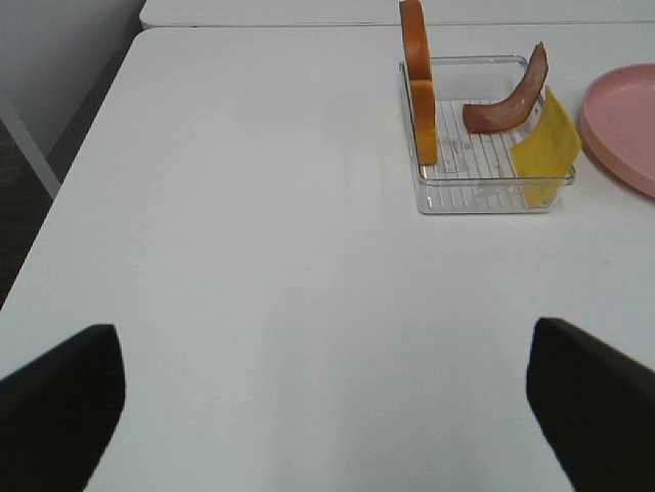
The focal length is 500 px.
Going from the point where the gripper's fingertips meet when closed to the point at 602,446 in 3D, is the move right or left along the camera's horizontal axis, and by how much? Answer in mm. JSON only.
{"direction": "right", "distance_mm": 51}

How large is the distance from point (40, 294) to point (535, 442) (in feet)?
1.289

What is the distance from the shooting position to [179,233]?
0.461 m

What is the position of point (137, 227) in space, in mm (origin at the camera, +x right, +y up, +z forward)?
(-173, -3, 467)

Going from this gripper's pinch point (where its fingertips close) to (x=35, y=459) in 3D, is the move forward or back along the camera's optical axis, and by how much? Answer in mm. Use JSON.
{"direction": "back", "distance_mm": 34}

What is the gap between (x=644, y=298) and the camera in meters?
0.407

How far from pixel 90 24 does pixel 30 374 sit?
2.270 ft

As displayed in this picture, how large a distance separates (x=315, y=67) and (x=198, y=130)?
0.174 meters

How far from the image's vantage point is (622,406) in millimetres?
88

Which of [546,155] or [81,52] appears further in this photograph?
[81,52]

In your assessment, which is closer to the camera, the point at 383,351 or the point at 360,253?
the point at 383,351

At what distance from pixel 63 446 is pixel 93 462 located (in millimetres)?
14

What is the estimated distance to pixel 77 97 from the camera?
65.9 centimetres

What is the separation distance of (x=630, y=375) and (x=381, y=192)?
404 millimetres

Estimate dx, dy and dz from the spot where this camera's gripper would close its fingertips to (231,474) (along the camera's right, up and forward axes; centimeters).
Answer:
(-6.0, -12.9, 20.6)

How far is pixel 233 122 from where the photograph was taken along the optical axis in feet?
1.850

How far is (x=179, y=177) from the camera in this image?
509mm

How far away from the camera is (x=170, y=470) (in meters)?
0.329

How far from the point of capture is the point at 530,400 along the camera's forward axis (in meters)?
0.122

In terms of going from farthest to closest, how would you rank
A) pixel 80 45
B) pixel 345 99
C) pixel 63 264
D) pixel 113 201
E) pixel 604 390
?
pixel 80 45
pixel 345 99
pixel 113 201
pixel 63 264
pixel 604 390

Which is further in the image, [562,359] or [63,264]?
[63,264]

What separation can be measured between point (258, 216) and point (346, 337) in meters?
0.149

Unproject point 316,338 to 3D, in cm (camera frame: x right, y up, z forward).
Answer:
(-0.7, -8.9, 38.8)

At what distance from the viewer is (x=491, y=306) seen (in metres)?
0.404

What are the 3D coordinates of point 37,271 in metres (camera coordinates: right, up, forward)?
(-0.247, -0.041, 0.437)

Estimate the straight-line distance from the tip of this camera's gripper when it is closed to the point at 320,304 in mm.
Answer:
289

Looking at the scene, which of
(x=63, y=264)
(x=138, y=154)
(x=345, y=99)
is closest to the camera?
(x=63, y=264)
